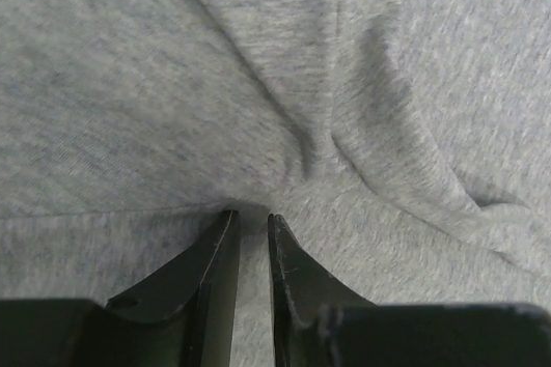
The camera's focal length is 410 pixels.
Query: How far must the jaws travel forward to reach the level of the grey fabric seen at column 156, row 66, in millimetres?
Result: about 23 mm
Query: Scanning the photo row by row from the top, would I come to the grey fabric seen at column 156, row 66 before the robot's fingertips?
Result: yes
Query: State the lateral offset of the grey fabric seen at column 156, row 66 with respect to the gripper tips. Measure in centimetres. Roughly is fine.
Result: left 3 cm
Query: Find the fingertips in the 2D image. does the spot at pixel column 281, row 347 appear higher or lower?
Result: lower
